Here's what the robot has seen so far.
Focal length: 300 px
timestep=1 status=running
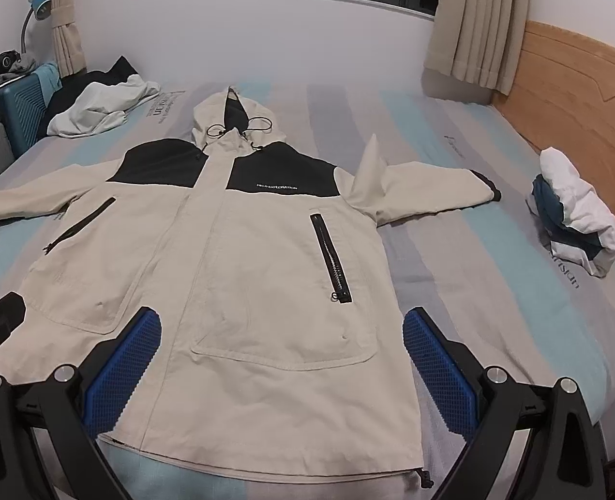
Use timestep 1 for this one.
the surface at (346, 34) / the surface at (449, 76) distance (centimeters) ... 53.9
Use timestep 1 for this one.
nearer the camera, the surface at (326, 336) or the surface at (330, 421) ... surface at (330, 421)
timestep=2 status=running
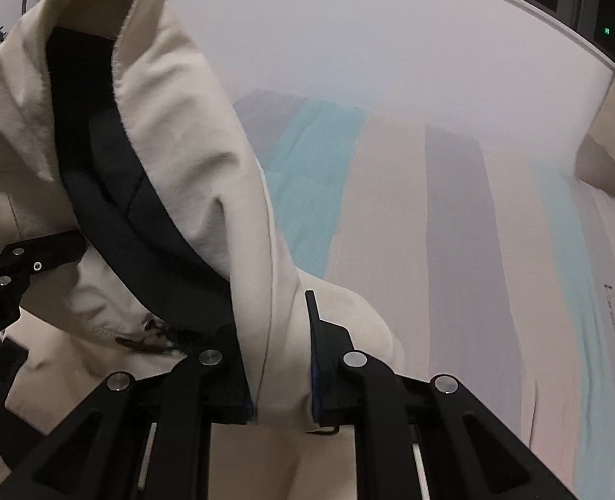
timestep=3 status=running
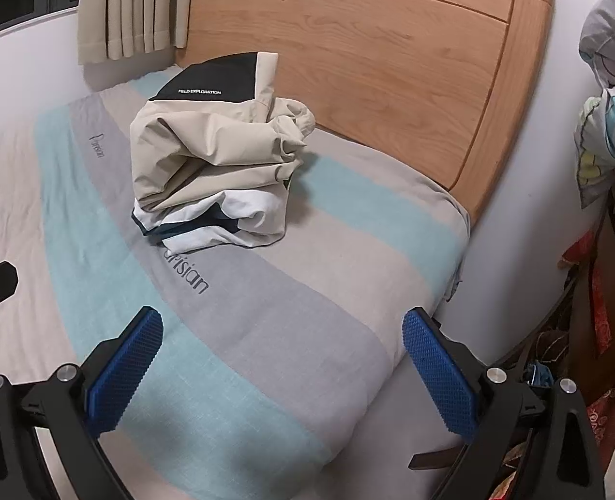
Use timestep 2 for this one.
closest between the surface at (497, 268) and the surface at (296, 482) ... surface at (296, 482)
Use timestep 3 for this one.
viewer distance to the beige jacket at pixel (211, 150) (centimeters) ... 38.8
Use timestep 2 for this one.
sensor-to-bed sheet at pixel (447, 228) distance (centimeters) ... 44.1
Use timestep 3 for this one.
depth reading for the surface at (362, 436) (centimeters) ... 85.0
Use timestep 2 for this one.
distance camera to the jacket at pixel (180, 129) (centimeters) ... 8.7
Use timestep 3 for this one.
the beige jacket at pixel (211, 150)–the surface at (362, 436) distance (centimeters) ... 95.3
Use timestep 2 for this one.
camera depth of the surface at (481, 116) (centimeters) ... 61.5
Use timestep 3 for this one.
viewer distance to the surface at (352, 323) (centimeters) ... 39.7
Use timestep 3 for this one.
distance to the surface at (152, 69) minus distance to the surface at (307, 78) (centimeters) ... 36.7
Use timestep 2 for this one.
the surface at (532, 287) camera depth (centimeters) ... 38.0
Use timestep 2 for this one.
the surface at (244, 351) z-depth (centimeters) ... 8.4
